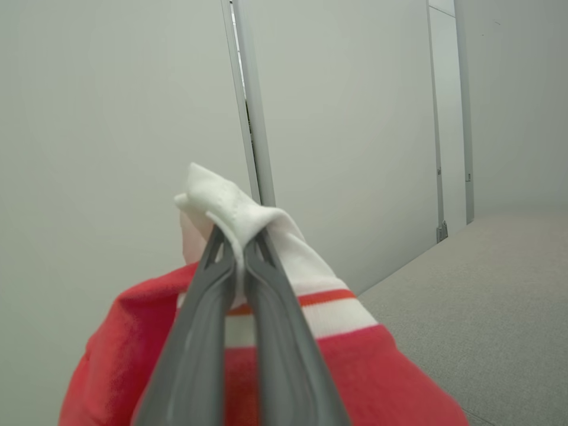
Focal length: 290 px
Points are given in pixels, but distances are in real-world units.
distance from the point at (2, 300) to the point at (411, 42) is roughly 1.50 meters
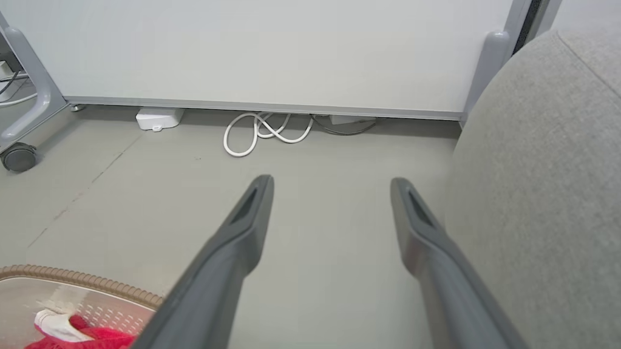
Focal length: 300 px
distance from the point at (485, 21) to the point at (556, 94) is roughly 0.37 meters
